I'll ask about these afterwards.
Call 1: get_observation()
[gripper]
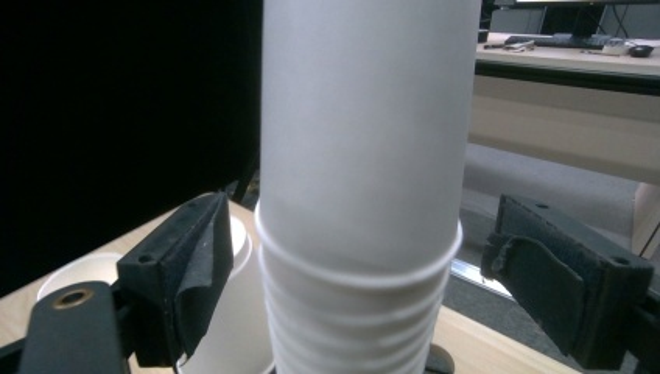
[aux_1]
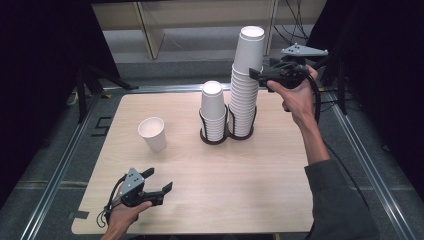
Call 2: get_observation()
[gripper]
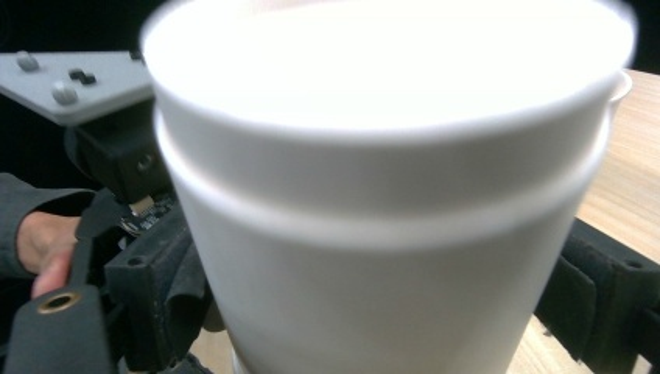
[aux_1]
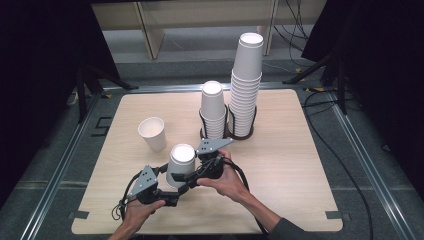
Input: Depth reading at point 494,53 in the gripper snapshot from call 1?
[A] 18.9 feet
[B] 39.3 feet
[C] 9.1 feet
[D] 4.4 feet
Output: [D] 4.4 feet
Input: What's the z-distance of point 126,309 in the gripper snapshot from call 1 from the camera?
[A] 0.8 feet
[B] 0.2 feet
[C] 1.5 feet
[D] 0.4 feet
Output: [B] 0.2 feet
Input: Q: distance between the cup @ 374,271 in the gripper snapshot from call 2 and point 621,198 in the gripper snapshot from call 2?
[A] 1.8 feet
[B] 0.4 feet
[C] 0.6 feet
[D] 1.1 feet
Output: [D] 1.1 feet
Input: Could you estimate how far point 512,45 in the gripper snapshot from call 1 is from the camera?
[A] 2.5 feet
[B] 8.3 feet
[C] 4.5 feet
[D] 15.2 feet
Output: [C] 4.5 feet
